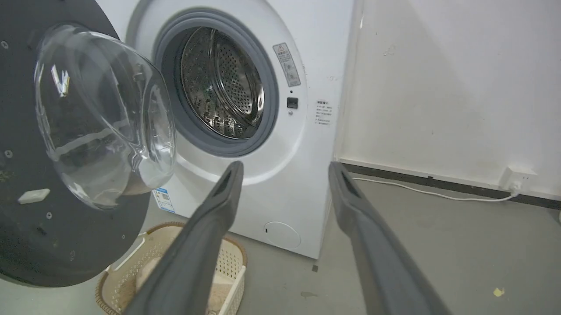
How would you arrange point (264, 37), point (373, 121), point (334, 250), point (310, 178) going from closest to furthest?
point (264, 37), point (310, 178), point (334, 250), point (373, 121)

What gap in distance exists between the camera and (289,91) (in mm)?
432

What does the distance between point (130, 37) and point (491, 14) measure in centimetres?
103.0

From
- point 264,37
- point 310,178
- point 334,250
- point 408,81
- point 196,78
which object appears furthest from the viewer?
point 408,81

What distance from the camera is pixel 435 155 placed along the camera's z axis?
2.890ft

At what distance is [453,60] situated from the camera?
719 millimetres

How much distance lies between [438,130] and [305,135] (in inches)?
27.21

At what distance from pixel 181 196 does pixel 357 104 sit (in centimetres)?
76.0

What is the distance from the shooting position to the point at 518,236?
0.70 m

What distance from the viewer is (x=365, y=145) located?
38.12 inches

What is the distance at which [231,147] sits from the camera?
577mm

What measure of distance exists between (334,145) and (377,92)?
0.55 meters

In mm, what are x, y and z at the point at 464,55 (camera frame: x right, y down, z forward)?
(620, -335, 700)

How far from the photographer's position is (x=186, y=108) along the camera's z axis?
2.024ft

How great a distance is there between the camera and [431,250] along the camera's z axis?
676 millimetres

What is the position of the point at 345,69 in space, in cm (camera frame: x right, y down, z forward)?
(10.9, -14.5, 36.2)

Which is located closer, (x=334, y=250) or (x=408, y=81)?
(x=334, y=250)

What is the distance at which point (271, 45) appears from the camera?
0.40 m

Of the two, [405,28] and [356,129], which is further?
[356,129]

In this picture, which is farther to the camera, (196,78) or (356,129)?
(356,129)

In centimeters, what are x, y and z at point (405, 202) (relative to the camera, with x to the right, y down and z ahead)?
(50.8, 19.3, 86.9)

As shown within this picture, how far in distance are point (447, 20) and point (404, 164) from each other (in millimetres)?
550

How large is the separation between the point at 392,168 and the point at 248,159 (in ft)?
2.36
